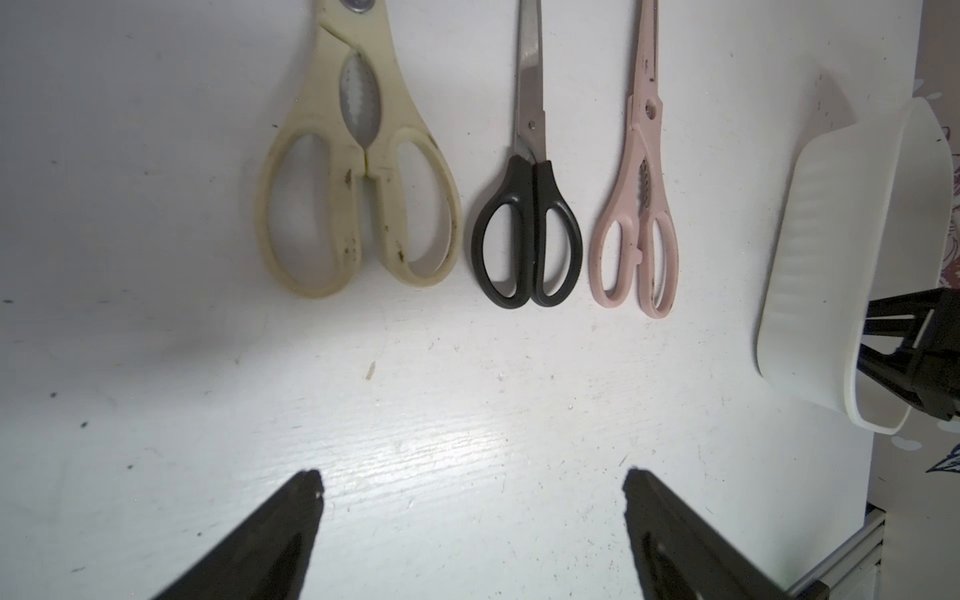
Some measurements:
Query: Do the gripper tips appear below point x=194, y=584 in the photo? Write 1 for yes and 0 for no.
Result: 0
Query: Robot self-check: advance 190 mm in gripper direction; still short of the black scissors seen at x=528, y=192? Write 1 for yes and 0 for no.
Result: 0
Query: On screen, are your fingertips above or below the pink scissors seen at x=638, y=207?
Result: below
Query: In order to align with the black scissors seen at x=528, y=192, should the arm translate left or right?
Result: right
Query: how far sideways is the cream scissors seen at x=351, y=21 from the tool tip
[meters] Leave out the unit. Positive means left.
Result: +0.047
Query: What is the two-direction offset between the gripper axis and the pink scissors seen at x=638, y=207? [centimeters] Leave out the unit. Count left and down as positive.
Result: (-10.7, -3.6)
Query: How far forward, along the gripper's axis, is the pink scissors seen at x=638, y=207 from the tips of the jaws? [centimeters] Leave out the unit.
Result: 15.9
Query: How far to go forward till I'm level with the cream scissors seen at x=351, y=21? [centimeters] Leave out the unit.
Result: 9.8
